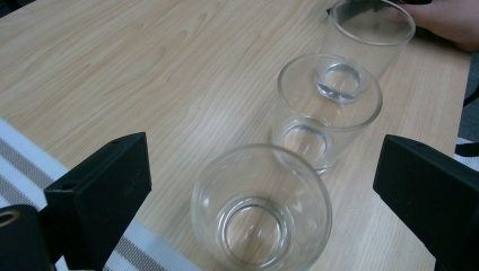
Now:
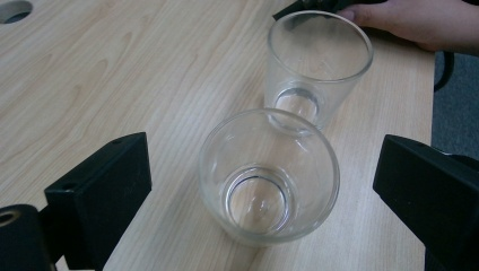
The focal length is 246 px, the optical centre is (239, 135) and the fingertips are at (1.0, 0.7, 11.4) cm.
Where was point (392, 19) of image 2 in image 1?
[433, 19]
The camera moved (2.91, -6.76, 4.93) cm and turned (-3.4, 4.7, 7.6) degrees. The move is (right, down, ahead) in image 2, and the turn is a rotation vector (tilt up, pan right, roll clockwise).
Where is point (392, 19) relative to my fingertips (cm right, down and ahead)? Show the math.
Match in image 1: (433, 19)
Lens distortion: small
Corrected for the turn = (433, 19) rotated by (3.4, -4.7, -7.6) degrees = (391, -15)
Shift in y = -15 - 19 = -34 px
Pixels from centre = -15 - 135 = -150 px
Depth = (focal length * move down - pixels from centre * move ahead) / shift = (246 * (-6.76) - (-150) * 4.93) / (-34) = (-1662.96 - (-739.5)) / (-34) = -923.46 / (-34) = 27.2 cm
Right of the camera ~ 17.1 cm
Down from the camera ~ -12.9 cm
From the fingertips = (right, down, depth) - fingertips = (17.1, -12.9, 27.2) - (1.0, 0.7, 11.4) = (16.1, -13.6, 15.8) cm
If I closed now, would that point be between the fingertips? no
